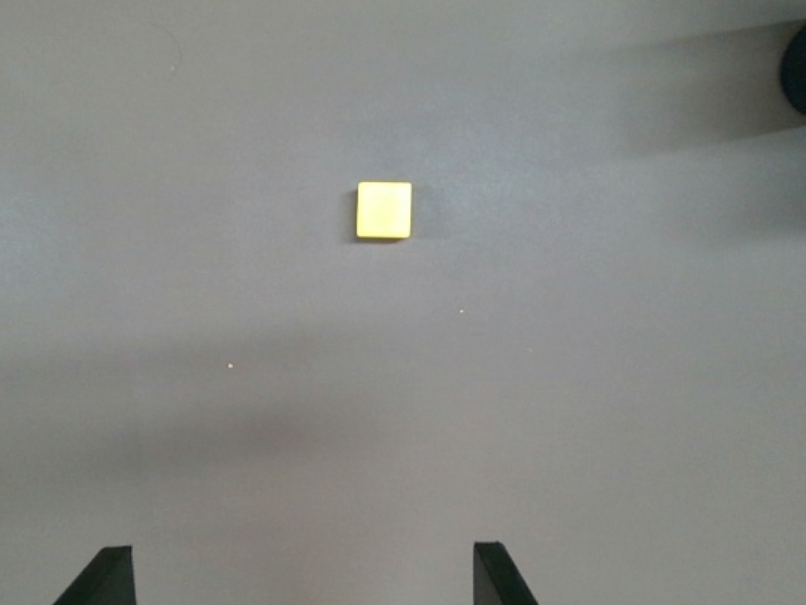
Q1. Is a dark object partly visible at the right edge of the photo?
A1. Yes, near the upper right corner.

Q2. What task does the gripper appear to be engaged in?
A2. The gripper appears to be approaching a small yellow block in order to pick it up.

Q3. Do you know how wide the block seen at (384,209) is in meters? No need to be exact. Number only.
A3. 0.05

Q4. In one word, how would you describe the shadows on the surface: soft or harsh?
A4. Soft

